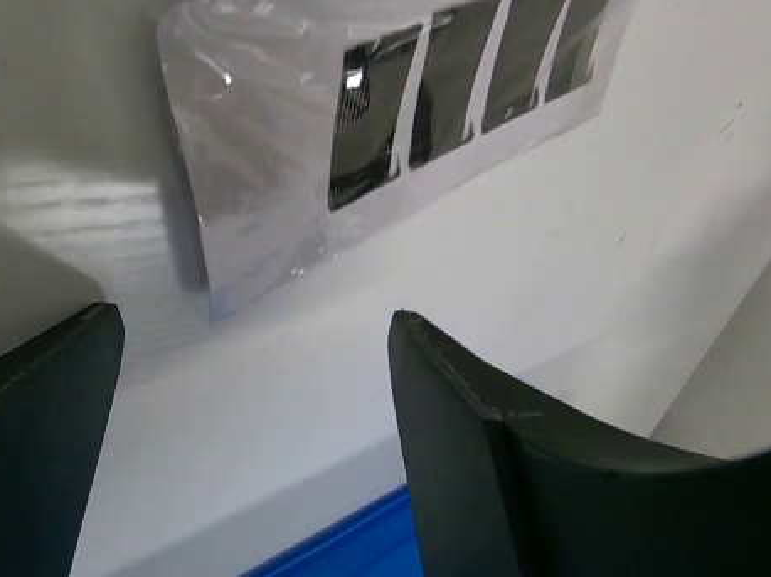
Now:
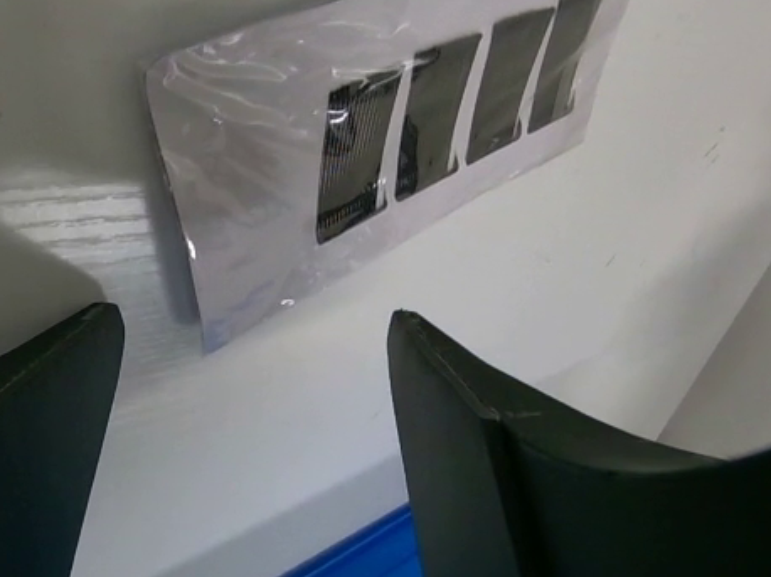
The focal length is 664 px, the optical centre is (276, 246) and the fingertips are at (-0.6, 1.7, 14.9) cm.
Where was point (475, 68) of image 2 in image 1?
[494, 31]
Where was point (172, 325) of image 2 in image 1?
[179, 293]
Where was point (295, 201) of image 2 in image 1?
[307, 164]
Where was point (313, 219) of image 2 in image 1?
[326, 185]
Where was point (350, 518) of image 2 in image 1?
[354, 495]
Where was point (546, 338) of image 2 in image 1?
[553, 318]
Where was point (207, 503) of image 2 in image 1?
[214, 476]
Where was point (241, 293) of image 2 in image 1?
[251, 260]
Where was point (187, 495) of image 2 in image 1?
[194, 467]
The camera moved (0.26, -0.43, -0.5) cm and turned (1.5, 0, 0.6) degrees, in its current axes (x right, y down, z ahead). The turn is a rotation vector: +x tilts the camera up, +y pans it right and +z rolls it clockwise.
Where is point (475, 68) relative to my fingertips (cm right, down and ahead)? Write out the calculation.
In image 1: (494, 31)
Lens distortion: small
With the camera's turn undone = (494, 31) rotated by (-1.5, 0, -0.6) degrees = (490, 48)
Disparity in y = 48 - 68 = -20 px
Pixels from centre = 48 - 246 = -198 px
Depth = (focal length * move down - pixels from centre * move ahead) / disparity = (664 * (-0.43) - (-198) * (-0.5)) / (-20) = (-285.52 - 99) / (-20) = -384.52 / (-20) = 19.2 cm
Right of the camera = (x - centre x) * depth / focal length = (475 - 276) * 19.2 / 664 = 5.8 cm
Down from the camera = (y - centre y) * depth / focal length = (68 - 246) * 19.2 / 664 = -5.1 cm
From the fingertips = (right, down, depth) - fingertips = (5.8, -5.1, 19.2) - (-0.6, 1.7, 14.9) = (6.4, -6.8, 4.3) cm
Would closing now pinch that exact spot? no
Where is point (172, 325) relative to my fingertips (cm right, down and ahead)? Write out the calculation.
In image 1: (179, 293)
Lens distortion: small, but the parallax is too slight for a reliable depth
Estimated depth ~ 16.4 cm
Right of the camera = (x - centre x) * depth / focal length = (172 - 276) * 16.4 / 664 = -2.6 cm
Down from the camera = (y - centre y) * depth / focal length = (325 - 246) * 16.4 / 664 = 2.0 cm
From the fingertips = (right, down, depth) - fingertips = (-2.6, 2.0, 16.4) - (-0.6, 1.7, 14.9) = (-2.0, 0.3, 1.5) cm
Would closing now pinch that exact spot? maybe
